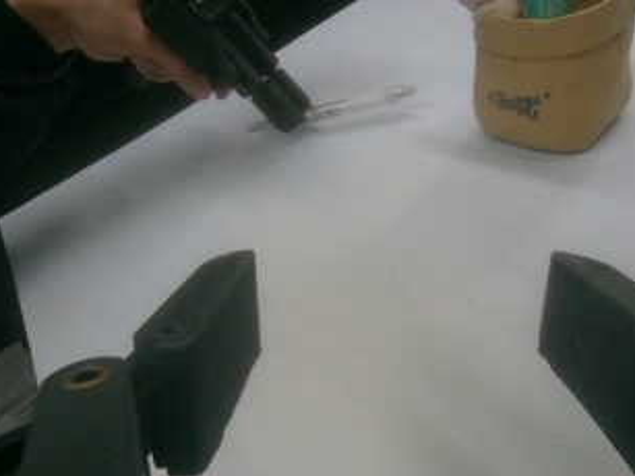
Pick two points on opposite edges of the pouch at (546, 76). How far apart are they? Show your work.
Real size ≈ 8.1 cm
Endpoints: (474, 76), (631, 76)
Size in pixels = 631 - 474 = 157 px
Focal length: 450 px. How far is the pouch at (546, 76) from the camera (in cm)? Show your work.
Depth = focal length × real size / size in pixels = 450 × 8.1 / 157 = 23.2 cm
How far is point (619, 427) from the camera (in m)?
0.077
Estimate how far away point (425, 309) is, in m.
0.209
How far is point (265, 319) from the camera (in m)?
0.235
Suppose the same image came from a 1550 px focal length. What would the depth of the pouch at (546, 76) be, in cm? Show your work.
Depth = focal length × real size / size in pixels = 1550 × 8.1 / 157 = 80.0 cm
